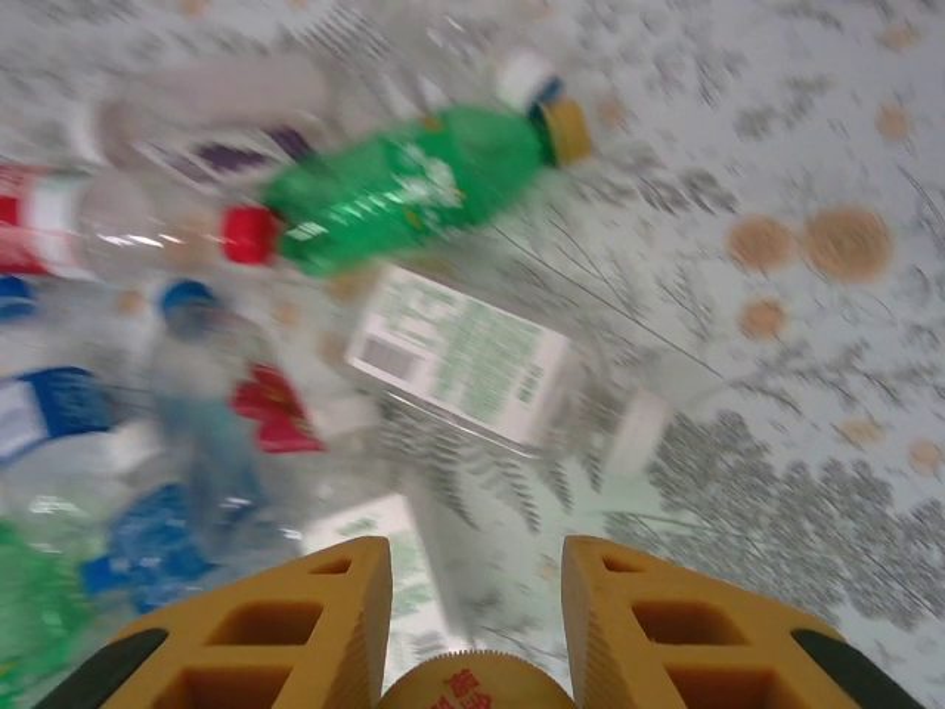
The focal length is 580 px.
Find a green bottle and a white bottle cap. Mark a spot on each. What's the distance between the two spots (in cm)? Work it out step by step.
Green bottle: at (451, 169), depth: about 26.3 cm
White bottle cap: at (647, 414), depth: about 24.8 cm
Offset across the image: about 13.8 cm
Depth offset = 26.3 - 24.8 = 1.5 cm
Straight-line distance = sqrt(offset across the image^2 + depth offset^2) = sqrt(13.8^2 + 1.5^2) = 13.9 cm
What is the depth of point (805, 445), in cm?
27.2
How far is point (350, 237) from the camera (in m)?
0.283
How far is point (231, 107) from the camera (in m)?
0.290
